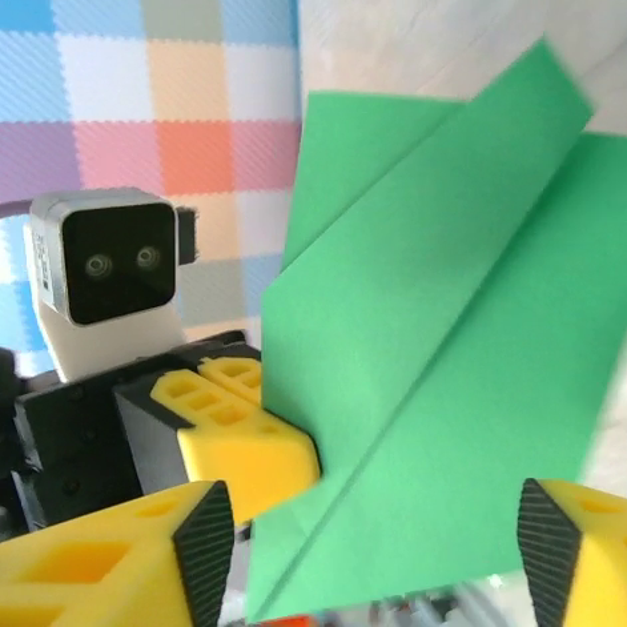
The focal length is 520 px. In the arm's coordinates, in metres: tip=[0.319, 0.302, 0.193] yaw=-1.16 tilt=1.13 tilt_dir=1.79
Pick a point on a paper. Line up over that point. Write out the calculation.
Paper: at (442, 340)
Going straight down, the gripper lands at: (594, 436)
Error right in the picture: about -0.029 m
Error up in the picture: about 0.017 m
Picture right, in the arm's axes = (cos(yaw), sin(yaw)) = (cos(-1.16), sin(-1.16)) = (0.399, -0.917)
Picture up, in the arm's axes = (-sin(yaw), cos(yaw)) = (0.917, 0.399)
Move = error right * picture right + error up * picture up = -0.029 * (0.399, -0.917) + 0.017 * (0.917, 0.399) = (0.004, 0.033) m
Target = tip + move = (0.319, 0.302) + (0.004, 0.033) = (0.323, 0.335) m
Length of the move = sqrt(0.004^2 + 0.033^2) = 0.033 m
Lined up to begin with (within 0.02 m)? 0.033 >= 0.02, so no
